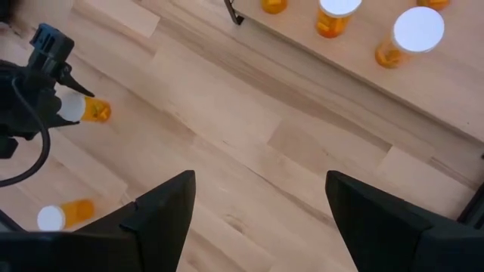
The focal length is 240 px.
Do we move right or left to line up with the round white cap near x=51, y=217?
left
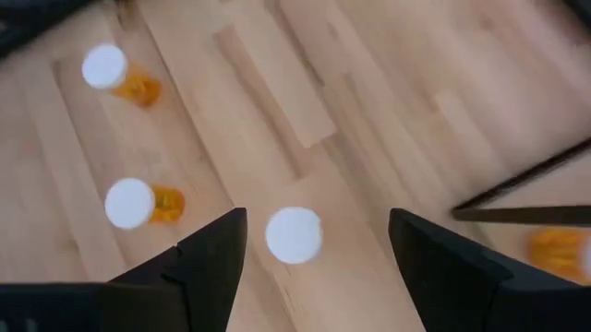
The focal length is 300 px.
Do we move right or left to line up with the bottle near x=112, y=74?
left
